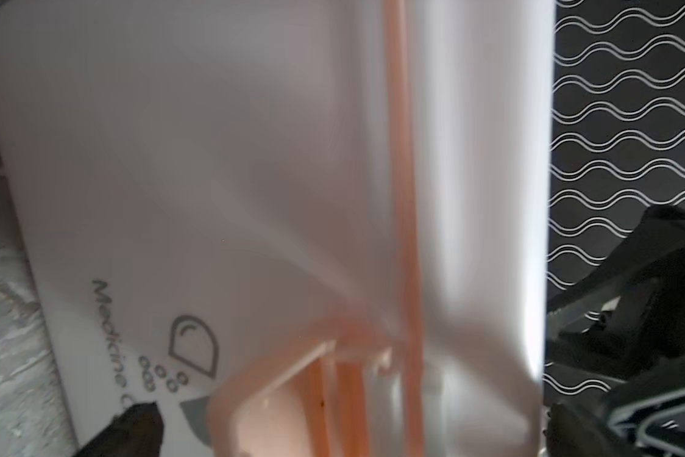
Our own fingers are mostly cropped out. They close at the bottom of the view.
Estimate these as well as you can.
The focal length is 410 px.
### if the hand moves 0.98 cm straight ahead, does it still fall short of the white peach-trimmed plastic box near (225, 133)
Yes.

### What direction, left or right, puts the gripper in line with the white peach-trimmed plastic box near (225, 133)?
Left, no doubt.

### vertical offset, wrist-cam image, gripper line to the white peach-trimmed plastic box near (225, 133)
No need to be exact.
Around 6 cm up, I think.

